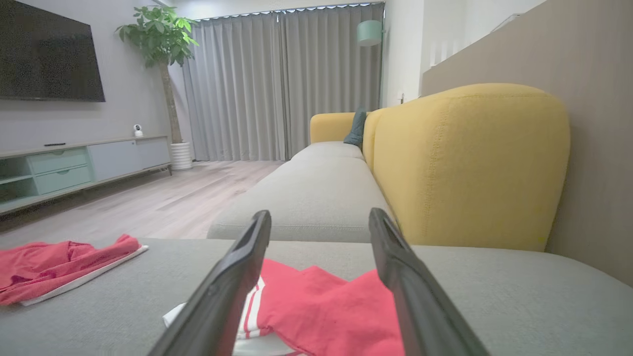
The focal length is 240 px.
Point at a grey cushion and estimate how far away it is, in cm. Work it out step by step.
Position in the image: (319, 194)
Edges: (237, 197), (385, 200)
Size in pixels = sqrt((385 - 237)^2 + (200 - 197)^2) = 148 px
True size: about 50.7 cm
Depth = focal length * true size / size in pixels = 240 * 50.7 / 148 = 82.2 cm
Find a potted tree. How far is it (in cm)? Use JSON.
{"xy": [159, 32], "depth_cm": 274.4}
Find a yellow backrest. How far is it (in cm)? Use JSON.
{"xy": [469, 155], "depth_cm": 50.0}
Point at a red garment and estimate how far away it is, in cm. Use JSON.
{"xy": [53, 265], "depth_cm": 38.1}
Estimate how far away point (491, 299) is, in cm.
30.9
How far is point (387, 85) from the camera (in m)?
2.983
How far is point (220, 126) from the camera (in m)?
3.886
